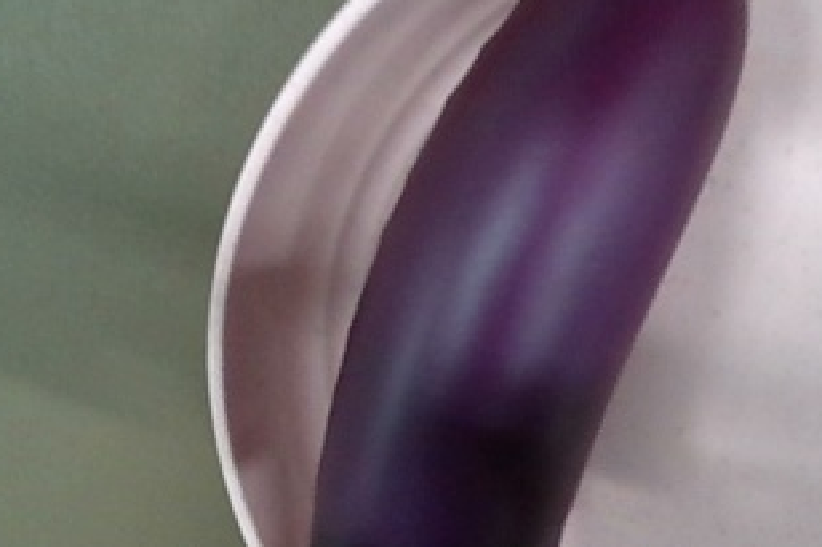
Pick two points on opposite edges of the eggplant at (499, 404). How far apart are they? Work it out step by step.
Real span ≈ 3.6 cm
Endpoints: (341, 357), (597, 433)
Apparent span = √((597 − 341)² + (433 − 357)²) = 267 px
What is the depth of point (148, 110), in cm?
19.2
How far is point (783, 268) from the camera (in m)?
0.17
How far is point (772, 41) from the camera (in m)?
0.15
